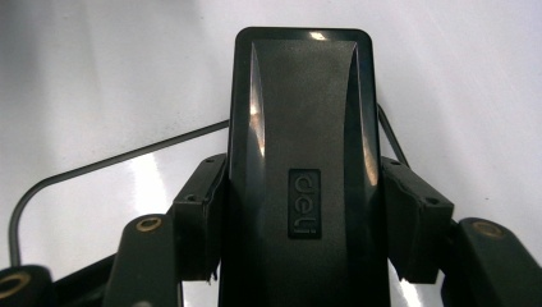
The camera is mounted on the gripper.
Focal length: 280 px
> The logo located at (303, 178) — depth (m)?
The camera is 0.078 meters from the logo located at (303, 178).
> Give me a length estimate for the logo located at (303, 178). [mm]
It's about 19 millimeters long.
